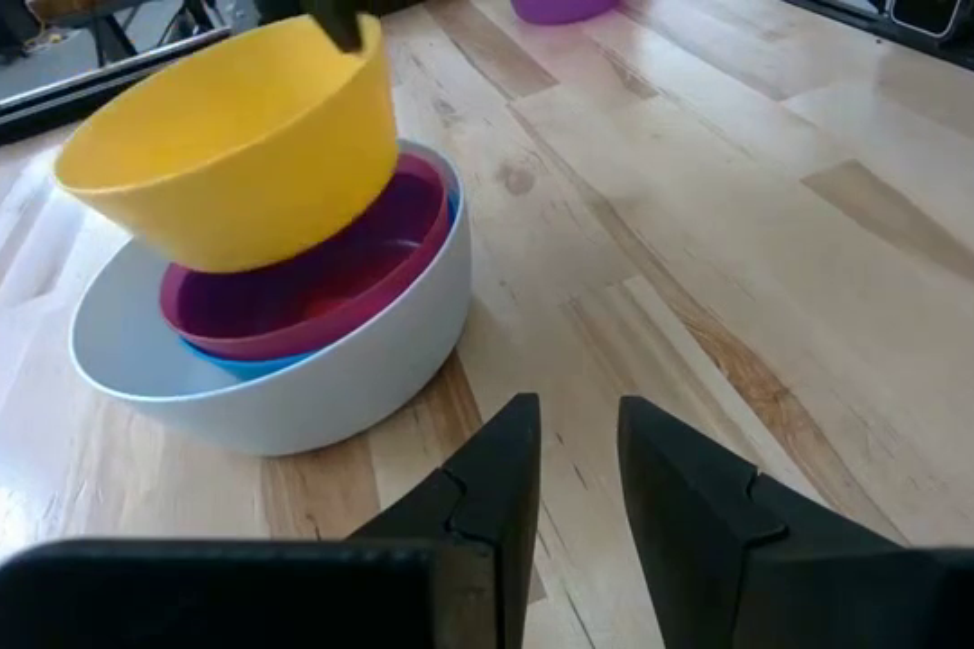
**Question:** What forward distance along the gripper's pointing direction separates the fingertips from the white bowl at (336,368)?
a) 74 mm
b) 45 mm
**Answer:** a

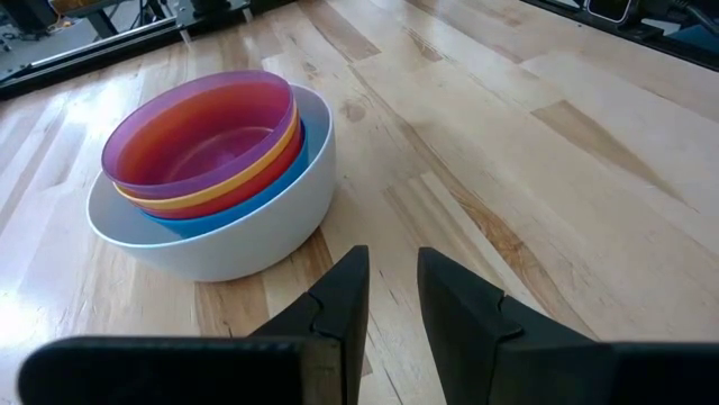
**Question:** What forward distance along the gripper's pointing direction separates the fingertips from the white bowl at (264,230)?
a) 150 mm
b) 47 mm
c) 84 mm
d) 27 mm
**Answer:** c

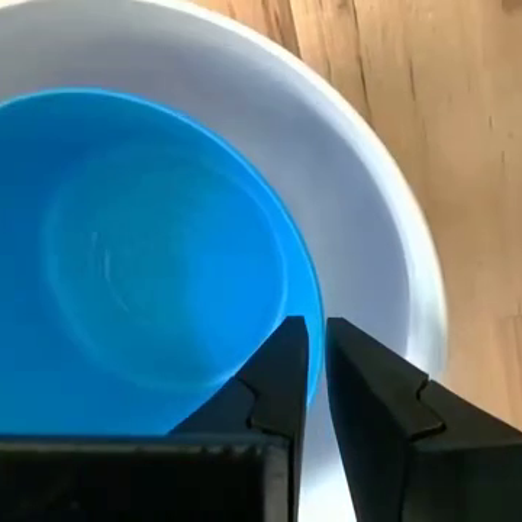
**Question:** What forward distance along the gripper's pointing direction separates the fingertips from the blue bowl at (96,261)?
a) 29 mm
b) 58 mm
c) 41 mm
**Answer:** b

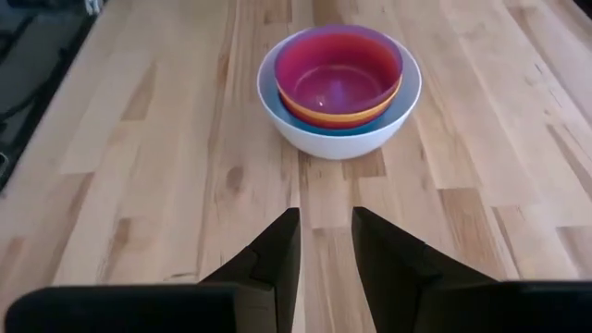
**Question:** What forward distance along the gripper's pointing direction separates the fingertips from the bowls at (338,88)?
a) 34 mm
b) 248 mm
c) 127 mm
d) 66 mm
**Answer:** b

